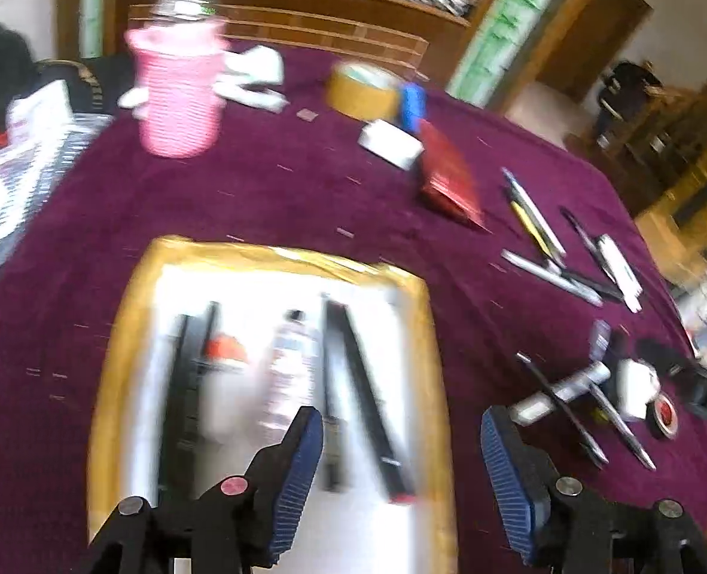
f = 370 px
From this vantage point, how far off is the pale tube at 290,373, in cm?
It's roughly 22.4 centimetres from the lens.
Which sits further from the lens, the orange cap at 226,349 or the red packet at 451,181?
The red packet is further away.
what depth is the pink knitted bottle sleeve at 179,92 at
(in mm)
It's 273 millimetres away.
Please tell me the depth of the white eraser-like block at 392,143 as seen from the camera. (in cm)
Looks like 40.2 centimetres.
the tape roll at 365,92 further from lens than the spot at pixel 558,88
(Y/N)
N
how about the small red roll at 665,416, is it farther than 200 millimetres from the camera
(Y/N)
Y
